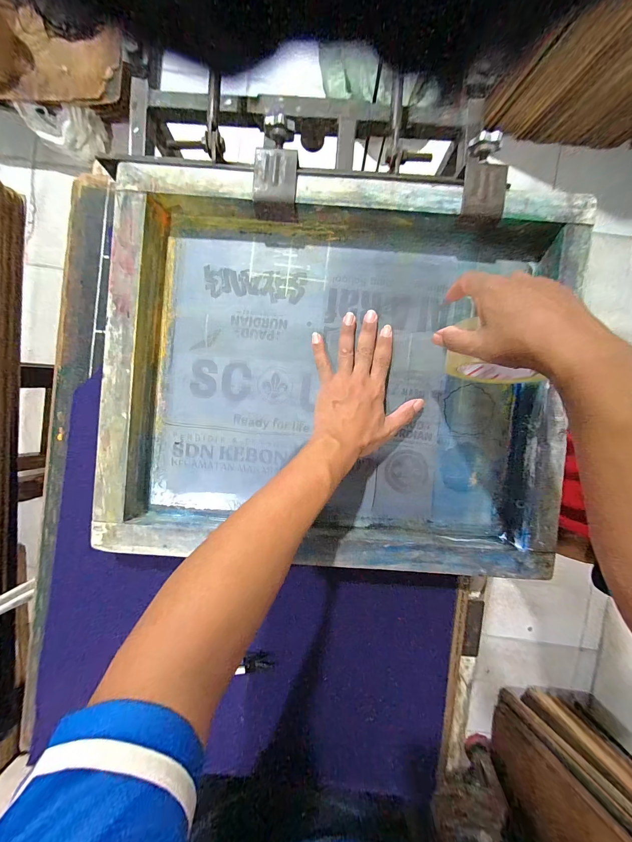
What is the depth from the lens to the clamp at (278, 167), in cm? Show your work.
Edge pixels: (276, 112), (274, 221)
Actual span parallel to the image plane ≈ 13.3 cm
Span in the image = √((276 - 274)² + (221 - 112)²) = 109 px
Focal length ≈ 300 px
Depth = focal length · actual span / span in the image = 300 · 13.3 / 109 = 36.6 cm
